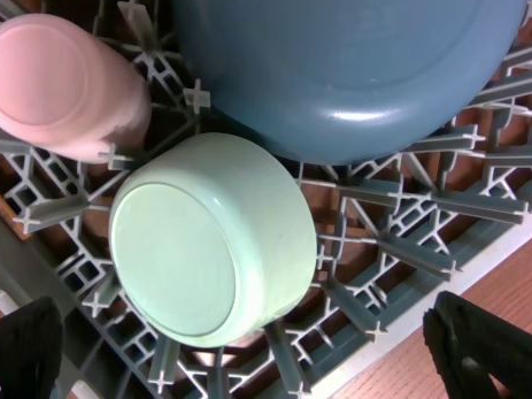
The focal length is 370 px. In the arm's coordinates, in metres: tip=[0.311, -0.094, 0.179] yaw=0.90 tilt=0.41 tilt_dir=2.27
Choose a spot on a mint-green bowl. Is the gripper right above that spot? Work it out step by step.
Mint-green bowl: at (214, 250)
Spot straight below the gripper: (225, 263)
Gap right in the picture ≈ -0.005 m
Gap up in the picture ≈ 0.005 m
Picture right, in the arm's axes = (cos(yaw), sin(yaw)) = (cos(0.90), sin(0.90)) = (0.622, 0.783)
Picture up, in the arm's axes = (-sin(yaw), cos(yaw)) = (-0.783, 0.622)
Move = gap right × picture right + gap up × picture up = -0.005 × (0.622, 0.783) + 0.005 × (-0.783, 0.622) = (-0.007, -0.001) m
Goal = tip + move = (0.311, -0.094) + (-0.007, -0.001) = (0.304, -0.095) m
Length of the move = √((-0.007)² + (-0.001)²) = 0.007 m
Lined up (within 0.02 m)? 0.007 < 0.02, so yes
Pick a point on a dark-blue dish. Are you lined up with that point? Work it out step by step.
Dark-blue dish: at (345, 54)
Spot straight below the gripper: (225, 263)
Gap right in the picture ≈ 0.059 m
Gap up in the picture ≈ 0.101 m
Picture right, in the arm's axes = (cos(yaw), sin(yaw)) = (cos(0.90), sin(0.90)) = (0.622, 0.783)
Picture up, in the arm's axes = (-sin(yaw), cos(yaw)) = (-0.783, 0.622)
Move = gap right × picture right + gap up × picture up = 0.059 × (0.622, 0.783) + 0.101 × (-0.783, 0.622) = (-0.042, 0.109) m
Goal = tip + move = (0.311, -0.094) + (-0.042, 0.109) = (0.269, 0.015) m
Length of the move = √((-0.042)² + 0.109²) = 0.117 m
Lined up (within 0.02 m)? 0.117 ≥ 0.02, so no
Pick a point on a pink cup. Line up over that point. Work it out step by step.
Pink cup: at (59, 83)
Spot straight below the gripper: (225, 263)
Gap right in the picture ≈ -0.073 m
Gap up in the picture ≈ 0.080 m
Picture right, in the arm's axes = (cos(yaw), sin(yaw)) = (cos(0.90), sin(0.90)) = (0.622, 0.783)
Picture up, in the arm's axes = (-sin(yaw), cos(yaw)) = (-0.783, 0.622)
Move = gap right × picture right + gap up × picture up = -0.073 × (0.622, 0.783) + 0.080 × (-0.783, 0.622) = (-0.108, -0.007) m
Goal = tip + move = (0.311, -0.094) + (-0.108, -0.007) = (0.203, -0.101) m
Length of the move = √((-0.108)² + (-0.007)²) = 0.108 m
Lined up already (within 0.02 m)? 0.108 ≥ 0.02, so no
